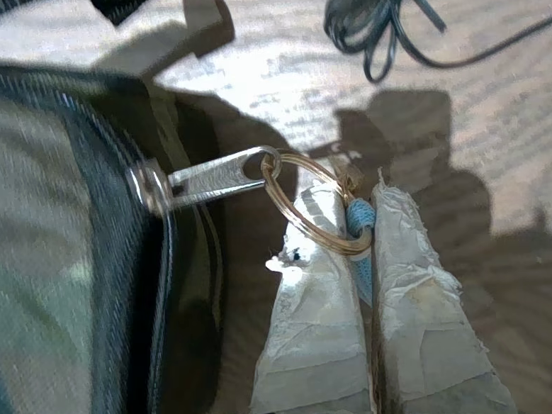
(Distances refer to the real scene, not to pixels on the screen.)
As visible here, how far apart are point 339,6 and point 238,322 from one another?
0.640ft

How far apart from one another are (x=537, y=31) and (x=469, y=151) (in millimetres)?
78

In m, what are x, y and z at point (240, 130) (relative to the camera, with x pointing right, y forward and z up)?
(-0.020, 0.275, 0.045)

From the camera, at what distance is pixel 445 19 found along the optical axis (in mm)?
260

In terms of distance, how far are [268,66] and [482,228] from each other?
0.162m

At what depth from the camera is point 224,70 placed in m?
0.270

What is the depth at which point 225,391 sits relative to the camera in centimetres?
29.6

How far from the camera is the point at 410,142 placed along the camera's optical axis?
27.1 centimetres

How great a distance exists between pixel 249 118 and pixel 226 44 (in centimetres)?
4.3

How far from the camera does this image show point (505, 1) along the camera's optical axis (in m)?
0.256

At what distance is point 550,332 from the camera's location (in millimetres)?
280

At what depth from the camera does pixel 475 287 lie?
27.8cm

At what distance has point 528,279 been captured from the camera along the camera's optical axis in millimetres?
277

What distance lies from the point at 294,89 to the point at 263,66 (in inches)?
0.85

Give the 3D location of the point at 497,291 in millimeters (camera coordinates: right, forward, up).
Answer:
(141, 279, -54)

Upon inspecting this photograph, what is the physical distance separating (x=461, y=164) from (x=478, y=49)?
67mm

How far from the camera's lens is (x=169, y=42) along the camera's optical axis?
27.0 centimetres

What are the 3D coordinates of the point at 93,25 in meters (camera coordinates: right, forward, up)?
(-0.102, 0.273, 0.102)
